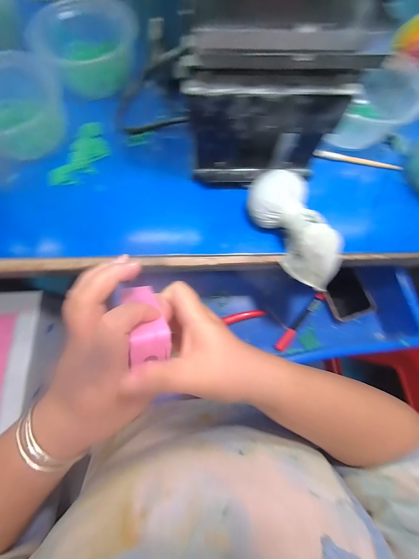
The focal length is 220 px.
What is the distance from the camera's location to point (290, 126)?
22.5cm

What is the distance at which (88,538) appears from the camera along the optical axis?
0.155m

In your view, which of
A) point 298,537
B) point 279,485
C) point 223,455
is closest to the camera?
point 298,537

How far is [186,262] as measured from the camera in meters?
0.271

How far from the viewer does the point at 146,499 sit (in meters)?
0.173

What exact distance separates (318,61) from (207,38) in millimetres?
84

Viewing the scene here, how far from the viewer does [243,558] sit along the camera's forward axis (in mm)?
146

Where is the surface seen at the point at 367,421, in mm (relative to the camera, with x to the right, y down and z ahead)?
(153, 137, 209)

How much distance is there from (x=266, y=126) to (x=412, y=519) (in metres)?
0.349

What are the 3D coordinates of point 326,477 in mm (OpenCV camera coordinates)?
(101, 171, 186)

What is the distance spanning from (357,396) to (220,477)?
155 mm

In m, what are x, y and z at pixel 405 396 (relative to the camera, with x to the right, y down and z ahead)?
(0.489, 0.291, 0.538)

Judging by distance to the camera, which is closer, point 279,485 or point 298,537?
point 298,537

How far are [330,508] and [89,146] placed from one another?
46.5 cm

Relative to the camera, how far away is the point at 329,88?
0.192 meters

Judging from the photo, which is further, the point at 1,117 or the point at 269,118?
the point at 1,117

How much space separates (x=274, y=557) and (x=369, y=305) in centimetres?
36.2

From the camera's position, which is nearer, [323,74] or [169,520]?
[169,520]

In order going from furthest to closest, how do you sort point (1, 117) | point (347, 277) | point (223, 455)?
point (347, 277), point (1, 117), point (223, 455)

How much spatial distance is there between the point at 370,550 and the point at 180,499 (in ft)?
0.443

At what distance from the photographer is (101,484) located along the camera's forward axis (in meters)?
0.190

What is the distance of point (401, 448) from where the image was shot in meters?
0.194

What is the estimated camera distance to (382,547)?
148 mm
